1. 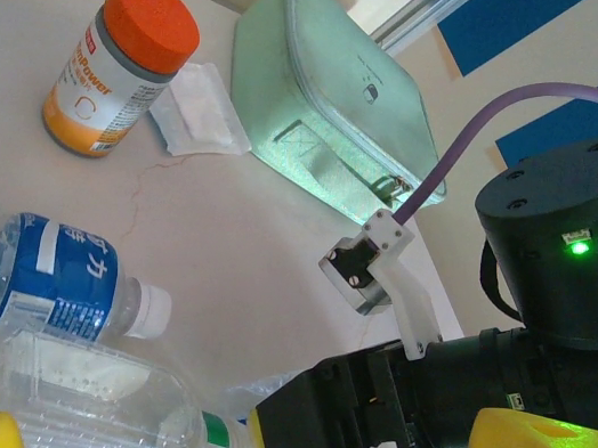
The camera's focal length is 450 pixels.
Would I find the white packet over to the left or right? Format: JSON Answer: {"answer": "left"}
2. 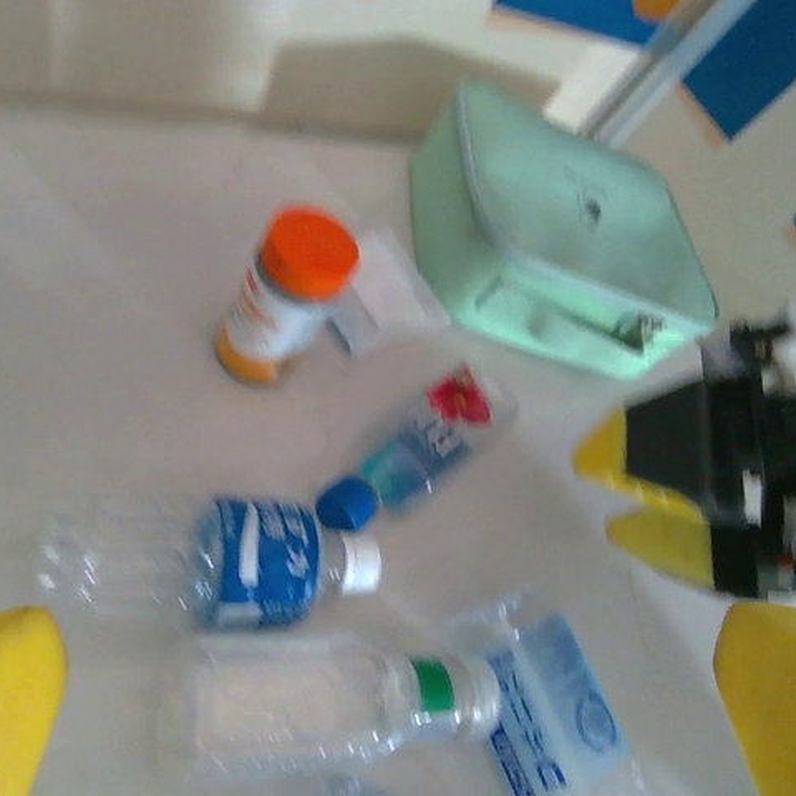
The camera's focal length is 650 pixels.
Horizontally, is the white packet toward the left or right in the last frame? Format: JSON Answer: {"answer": "right"}
